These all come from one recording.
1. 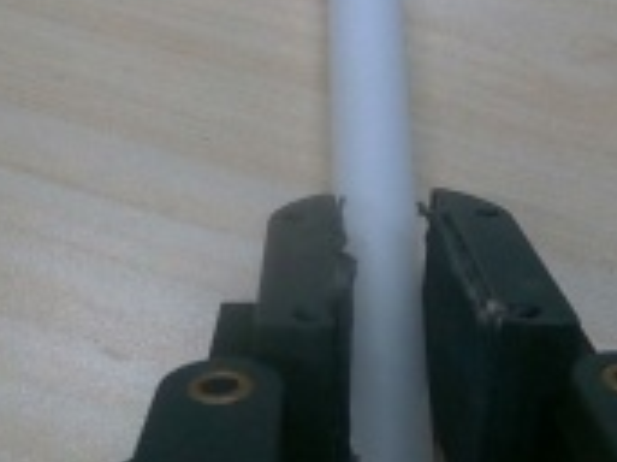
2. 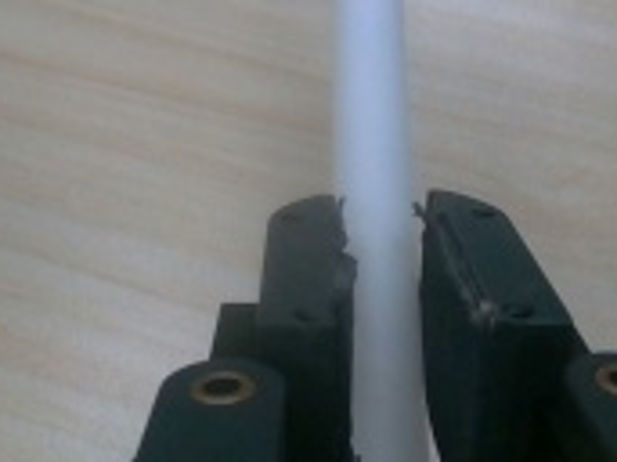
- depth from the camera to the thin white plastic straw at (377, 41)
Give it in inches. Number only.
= 4.4
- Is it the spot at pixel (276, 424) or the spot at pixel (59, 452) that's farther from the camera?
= spot at pixel (59, 452)
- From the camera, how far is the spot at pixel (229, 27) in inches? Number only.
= 7.6
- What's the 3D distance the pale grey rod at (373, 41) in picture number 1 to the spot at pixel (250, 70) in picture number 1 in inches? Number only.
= 0.9
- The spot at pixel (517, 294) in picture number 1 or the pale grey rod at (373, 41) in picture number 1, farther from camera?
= pale grey rod at (373, 41) in picture number 1
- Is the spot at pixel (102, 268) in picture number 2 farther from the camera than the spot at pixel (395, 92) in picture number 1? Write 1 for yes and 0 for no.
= 1
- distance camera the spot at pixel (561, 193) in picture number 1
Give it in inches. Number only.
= 4.9
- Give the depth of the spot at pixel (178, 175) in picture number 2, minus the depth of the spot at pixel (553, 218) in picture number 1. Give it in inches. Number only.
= 2.0
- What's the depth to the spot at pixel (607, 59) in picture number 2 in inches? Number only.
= 7.2
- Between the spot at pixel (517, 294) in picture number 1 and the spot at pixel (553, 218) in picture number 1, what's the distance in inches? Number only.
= 2.0
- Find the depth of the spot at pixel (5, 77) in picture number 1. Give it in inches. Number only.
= 5.3
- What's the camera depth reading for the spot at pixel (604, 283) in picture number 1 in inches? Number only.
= 4.6
